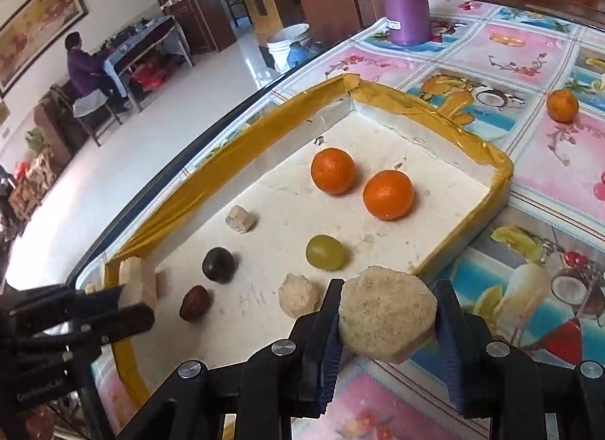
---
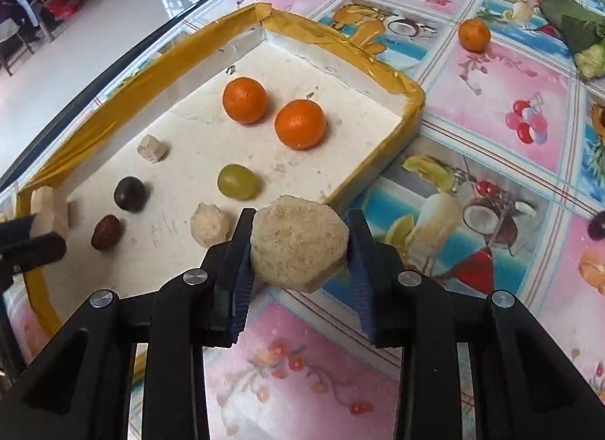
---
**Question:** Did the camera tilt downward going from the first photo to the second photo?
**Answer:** yes

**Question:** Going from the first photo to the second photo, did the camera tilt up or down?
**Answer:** down

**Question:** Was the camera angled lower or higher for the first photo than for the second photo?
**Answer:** higher

